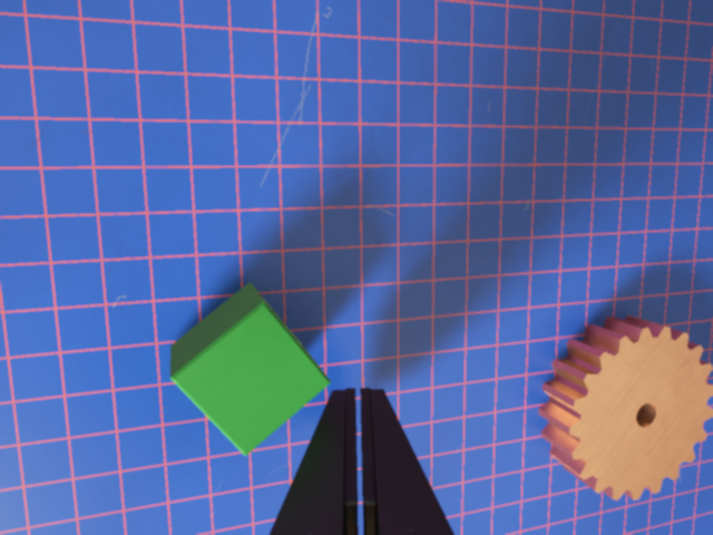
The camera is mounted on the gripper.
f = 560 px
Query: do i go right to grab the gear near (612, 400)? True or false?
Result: True
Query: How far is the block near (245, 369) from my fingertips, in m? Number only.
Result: 0.035
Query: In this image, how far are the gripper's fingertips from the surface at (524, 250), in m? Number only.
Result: 0.063
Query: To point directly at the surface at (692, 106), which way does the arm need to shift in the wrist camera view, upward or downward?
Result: up
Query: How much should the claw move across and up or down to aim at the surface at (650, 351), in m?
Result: 0.080 to the right, 0.003 up
